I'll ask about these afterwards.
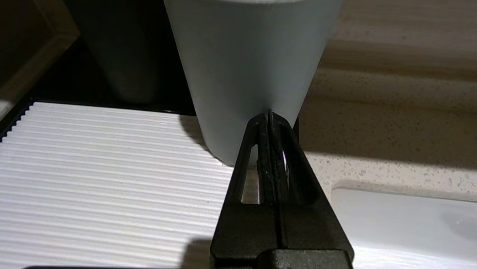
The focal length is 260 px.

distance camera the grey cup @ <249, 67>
11.0 cm
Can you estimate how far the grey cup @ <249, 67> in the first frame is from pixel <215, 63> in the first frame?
1.5 cm
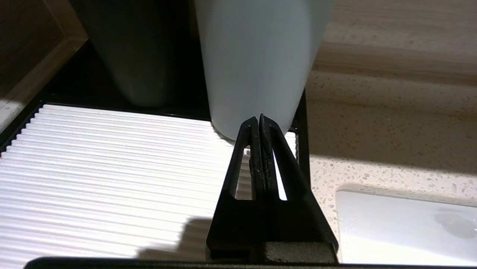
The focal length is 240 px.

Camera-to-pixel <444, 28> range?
21.5 cm
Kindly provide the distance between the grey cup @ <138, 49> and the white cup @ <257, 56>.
8.1 cm
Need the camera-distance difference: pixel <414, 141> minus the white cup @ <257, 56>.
14.5 cm
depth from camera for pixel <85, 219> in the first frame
14.9 cm
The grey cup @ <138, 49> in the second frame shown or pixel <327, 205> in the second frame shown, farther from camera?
Pixel <327, 205> in the second frame shown
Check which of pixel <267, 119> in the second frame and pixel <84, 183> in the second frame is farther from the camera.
Pixel <84, 183> in the second frame
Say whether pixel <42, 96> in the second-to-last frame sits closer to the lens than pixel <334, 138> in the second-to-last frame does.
Yes
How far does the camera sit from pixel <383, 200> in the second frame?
24.2 cm
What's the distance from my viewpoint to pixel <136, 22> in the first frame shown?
15.8 cm
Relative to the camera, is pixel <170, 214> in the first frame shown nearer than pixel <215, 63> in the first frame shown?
No
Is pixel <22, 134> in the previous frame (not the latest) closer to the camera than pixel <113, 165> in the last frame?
No
